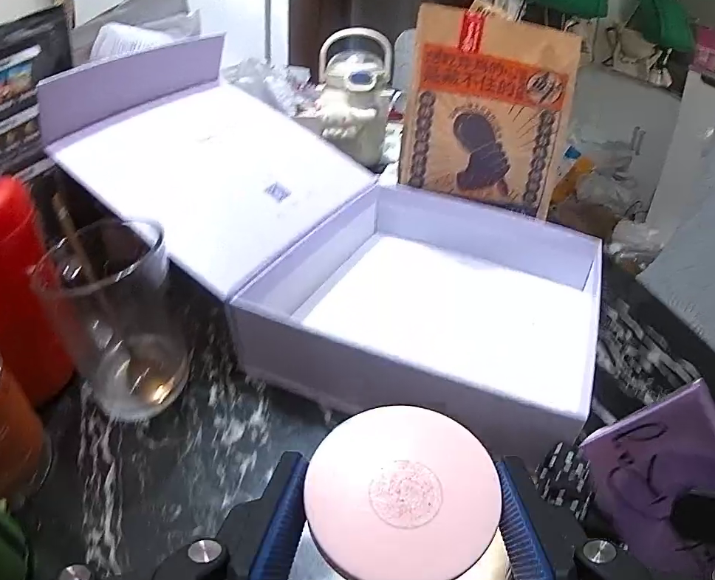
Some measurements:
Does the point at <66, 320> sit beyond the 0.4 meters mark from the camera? no
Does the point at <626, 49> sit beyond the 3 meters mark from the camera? no
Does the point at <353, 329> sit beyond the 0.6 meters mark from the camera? no
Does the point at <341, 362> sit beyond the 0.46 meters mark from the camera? no
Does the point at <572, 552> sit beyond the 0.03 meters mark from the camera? yes
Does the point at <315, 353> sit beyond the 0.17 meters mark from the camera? yes
